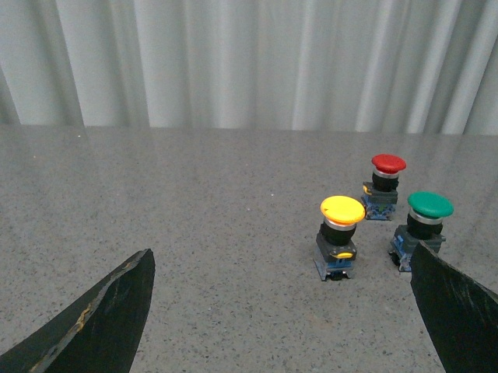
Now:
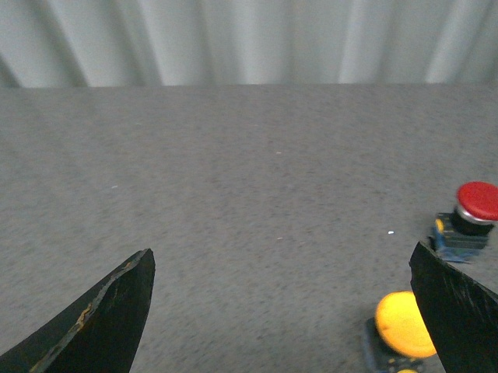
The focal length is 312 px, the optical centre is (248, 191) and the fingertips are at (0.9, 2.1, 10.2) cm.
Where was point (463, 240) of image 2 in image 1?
[381, 196]
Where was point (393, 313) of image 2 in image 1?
[331, 202]
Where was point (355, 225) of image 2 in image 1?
[307, 202]
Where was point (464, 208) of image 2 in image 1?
[377, 167]
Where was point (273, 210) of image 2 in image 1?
[243, 194]
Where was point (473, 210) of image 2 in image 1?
[383, 166]
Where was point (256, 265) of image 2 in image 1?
[231, 224]
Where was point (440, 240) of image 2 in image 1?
[367, 199]
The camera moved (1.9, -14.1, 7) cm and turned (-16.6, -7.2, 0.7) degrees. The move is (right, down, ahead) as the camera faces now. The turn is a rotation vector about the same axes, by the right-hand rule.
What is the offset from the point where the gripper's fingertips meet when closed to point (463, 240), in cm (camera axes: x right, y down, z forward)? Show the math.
Same point in image 1: (381, 196)
Lens distortion: small
Corrected for the turn = (381, 196) rotated by (16.6, 7.2, -0.7) degrees = (437, 98)
Parallax in y = 98 − 240 = -142 px
Pixels from centre = 98 − 191 = -93 px
Depth = (focal length × move down − pixels from centre × move ahead) / parallax = (312 × (-14.1) − (-93) × 7) / (-142) = (-4399.2 − (-651)) / (-142) = -3748.2 / (-142) = 26.4 cm
Right of the camera ≈ 18.4 cm
Down from the camera ≈ 4.2 cm
Offset = (right, down, depth) − fingertips = (18.4, 4.2, 26.4) − (0.9, 2.1, 10.2) = (17.5, 2.1, 16.2) cm
Between the fingers? no
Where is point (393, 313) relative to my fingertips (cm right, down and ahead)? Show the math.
Same point in image 1: (331, 202)
Lens distortion: small
Corrected for the turn = (331, 202) rotated by (16.6, 7.2, -0.7) degrees = (378, 107)
Parallax in y = 107 − 313 = -206 px
Pixels from centre = 107 − 191 = -84 px
Depth = (focal length × move down − pixels from centre × move ahead) / parallax = (312 × (-14.1) − (-84) × 7) / (-206) = (-4399.2 − (-588)) / (-206) = -3811.2 / (-206) = 18.5 cm
Right of the camera = (x − centre x) × depth / focal length = (393 − 248) × 18.5 / 312 = 8.6 cm
Down from the camera = (y − centre y) × depth / focal length = (313 − 191) × 18.5 / 312 = 7.2 cm
Offset = (right, down, depth) − fingertips = (8.6, 7.2, 18.5) − (0.9, 2.1, 10.2) = (7.7, 5.1, 8.3) cm
Between the fingers? no
